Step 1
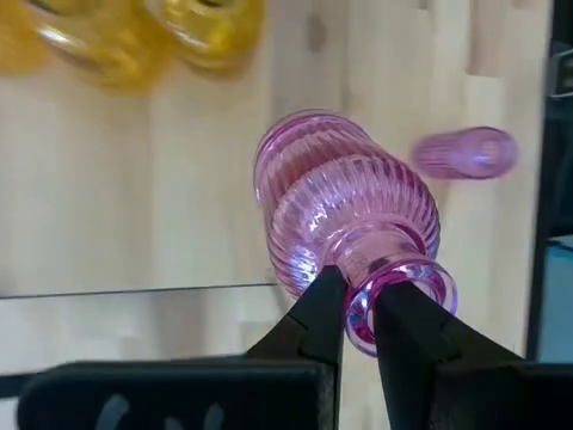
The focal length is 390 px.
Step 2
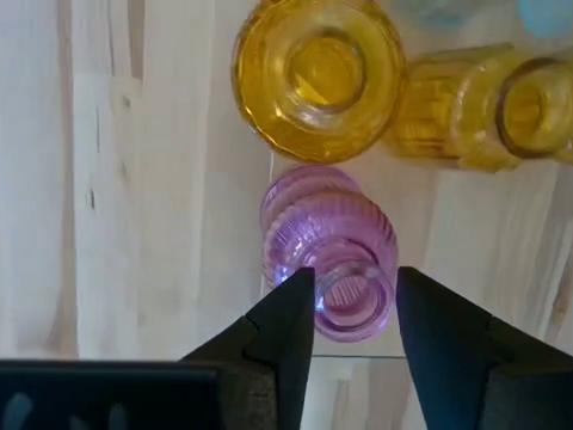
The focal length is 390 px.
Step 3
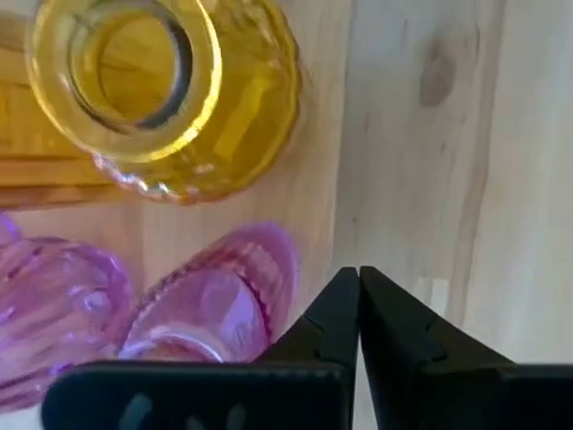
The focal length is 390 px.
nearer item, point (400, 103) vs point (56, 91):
Point (56, 91).
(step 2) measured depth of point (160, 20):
26.0 cm.
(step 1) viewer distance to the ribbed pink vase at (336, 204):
11.3 cm.
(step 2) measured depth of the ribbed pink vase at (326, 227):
14.3 cm.
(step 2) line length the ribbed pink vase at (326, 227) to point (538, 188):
19.5 cm.
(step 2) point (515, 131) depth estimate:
13.3 cm.
